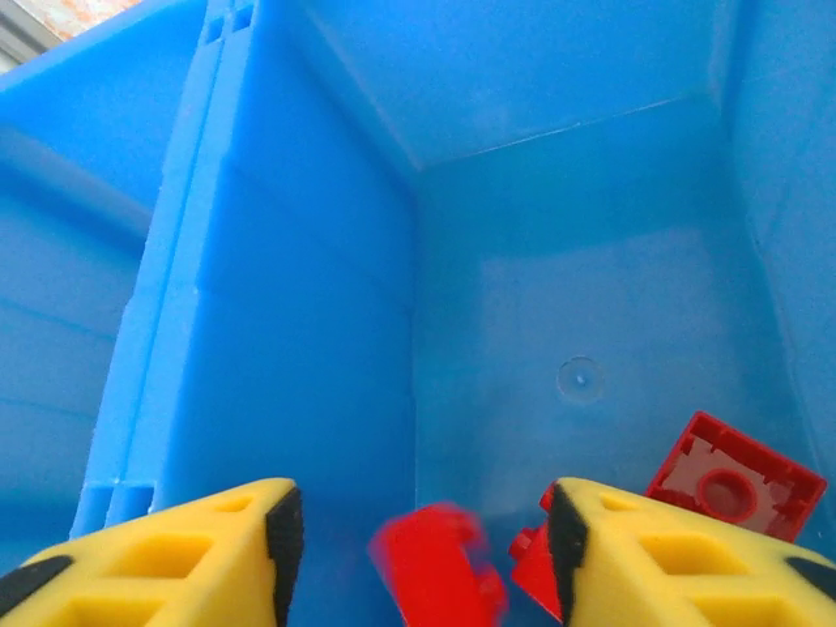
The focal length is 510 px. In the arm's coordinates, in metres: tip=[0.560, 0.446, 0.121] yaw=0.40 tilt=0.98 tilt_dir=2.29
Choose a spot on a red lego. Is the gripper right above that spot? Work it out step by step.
Red lego: at (719, 473)
Going straight down, the gripper lands at: (522, 521)
Gap right in the image: about 0.053 m
Gap up in the image: about 0.010 m
Image right, in the arm's axes = (cos(yaw), sin(yaw)) = (cos(0.40), sin(0.40)) = (0.921, 0.389)
Image up, in the arm's axes = (-sin(yaw), cos(yaw)) = (-0.389, 0.921)
Move = gap right * image right + gap up * image up = 0.053 * (0.921, 0.389) + 0.010 * (-0.389, 0.921) = (0.045, 0.030) m
Target = tip + move = (0.560, 0.446) + (0.045, 0.030) = (0.605, 0.476) m
Length of the move = sqrt(0.045^2 + 0.030^2) = 0.054 m
Lined up (within 0.02 m)? 0.054 >= 0.02, so no
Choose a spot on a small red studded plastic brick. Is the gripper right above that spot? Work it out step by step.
Small red studded plastic brick: at (532, 574)
Going straight down, the gripper lands at: (522, 521)
Gap right in the image: about 0.004 m
Gap up in the image: about -0.014 m
Image right, in the arm's axes = (cos(yaw), sin(yaw)) = (cos(0.40), sin(0.40)) = (0.921, 0.389)
Image up, in the arm's axes = (-sin(yaw), cos(yaw)) = (-0.389, 0.921)
Move = gap right * image right + gap up * image up = 0.004 * (0.921, 0.389) + (-0.014) * (-0.389, 0.921) = (0.009, -0.011) m
Target = tip + move = (0.560, 0.446) + (0.009, -0.011) = (0.569, 0.435) m
Length of the move = sqrt(0.009^2 + (-0.011)^2) = 0.014 m
Lined up (within 0.02 m)? 0.014 < 0.02, so yes
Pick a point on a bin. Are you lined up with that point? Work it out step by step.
Bin: at (468, 244)
Going straight down, the gripper lands at: (522, 521)
Gap right in the image: about -0.019 m
Gap up in the image: about 0.110 m
Image right, in the arm's axes = (cos(yaw), sin(yaw)) = (cos(0.40), sin(0.40)) = (0.921, 0.389)
Image up, in the arm's axes = (-sin(yaw), cos(yaw)) = (-0.389, 0.921)
Move = gap right * image right + gap up * image up = -0.019 * (0.921, 0.389) + 0.110 * (-0.389, 0.921) = (-0.060, 0.094) m
Target = tip + move = (0.560, 0.446) + (-0.060, 0.094) = (0.500, 0.540) m
Length of the move = sqrt((-0.060)^2 + 0.094^2) = 0.112 m
Lined up (within 0.02 m)? 0.112 >= 0.02, so no
